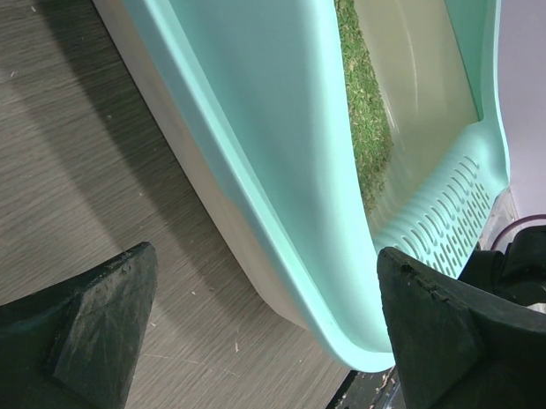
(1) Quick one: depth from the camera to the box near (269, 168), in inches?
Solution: Estimated at 7.0 inches.
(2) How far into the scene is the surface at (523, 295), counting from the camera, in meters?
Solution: About 0.414 meters.
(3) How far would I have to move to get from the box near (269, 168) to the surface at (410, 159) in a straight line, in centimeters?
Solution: That's roughly 28.7 centimeters.
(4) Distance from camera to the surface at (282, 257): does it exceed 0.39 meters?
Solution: no
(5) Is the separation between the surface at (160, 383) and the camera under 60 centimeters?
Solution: yes
